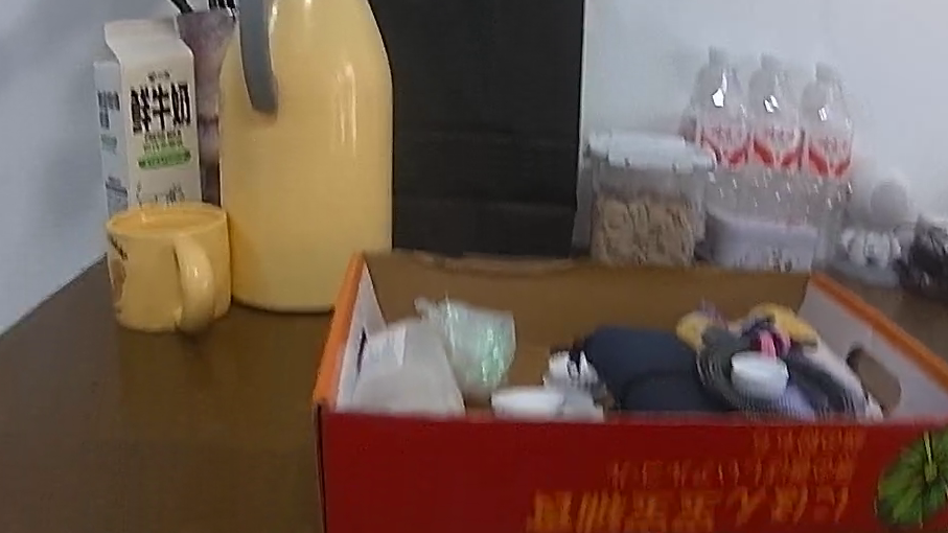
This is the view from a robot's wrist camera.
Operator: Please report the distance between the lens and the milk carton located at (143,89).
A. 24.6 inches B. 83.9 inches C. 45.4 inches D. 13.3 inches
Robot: A. 24.6 inches
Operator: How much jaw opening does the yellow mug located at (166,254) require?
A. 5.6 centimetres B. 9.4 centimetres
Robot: B. 9.4 centimetres
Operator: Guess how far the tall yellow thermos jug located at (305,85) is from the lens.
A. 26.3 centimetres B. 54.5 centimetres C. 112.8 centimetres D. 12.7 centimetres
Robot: B. 54.5 centimetres
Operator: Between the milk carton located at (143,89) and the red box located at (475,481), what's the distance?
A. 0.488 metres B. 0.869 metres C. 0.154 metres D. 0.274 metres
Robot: A. 0.488 metres
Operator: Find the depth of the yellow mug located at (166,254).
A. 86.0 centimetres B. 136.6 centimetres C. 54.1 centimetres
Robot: C. 54.1 centimetres
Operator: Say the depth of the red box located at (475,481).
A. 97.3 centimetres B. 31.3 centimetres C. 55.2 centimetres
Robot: B. 31.3 centimetres
